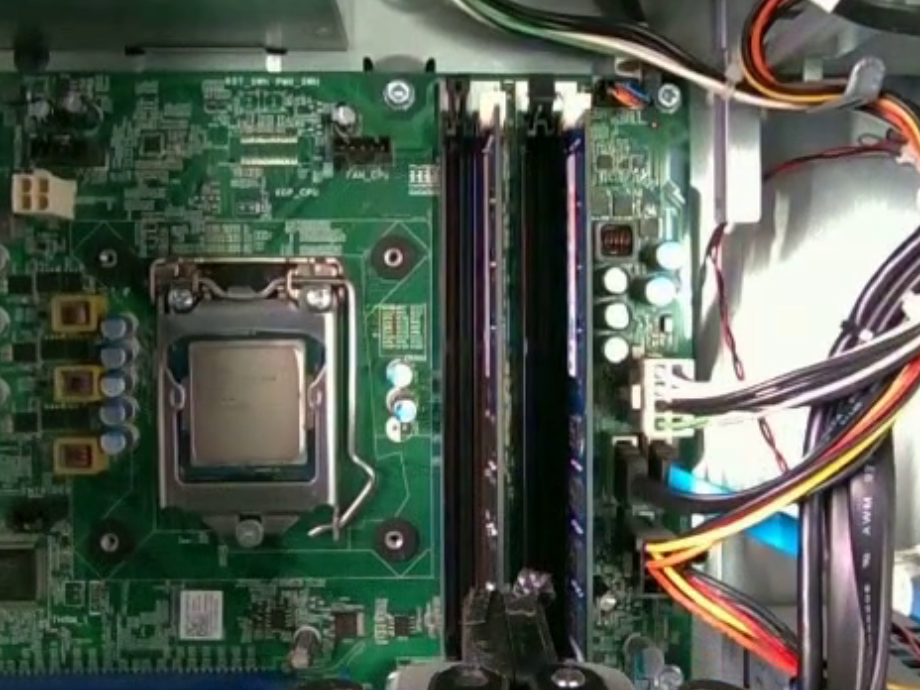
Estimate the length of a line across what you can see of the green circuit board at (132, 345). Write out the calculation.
True span ≈ 15.9 cm
Edge pixels: (132, 74), (132, 673)
Span in the image = 673 - 74 = 599 px
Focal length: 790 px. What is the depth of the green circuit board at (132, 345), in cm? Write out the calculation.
Distance from the camera = focal length * true span / span in the image = 790 * 15.9 / 599 = 21.0 cm
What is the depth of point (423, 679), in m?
0.113
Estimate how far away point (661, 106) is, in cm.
21.1
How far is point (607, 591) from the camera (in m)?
0.210
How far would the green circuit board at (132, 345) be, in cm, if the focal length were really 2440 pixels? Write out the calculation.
Distance from the camera = focal length * true span / span in the image = 2440 * 15.9 / 599 = 64.8 cm
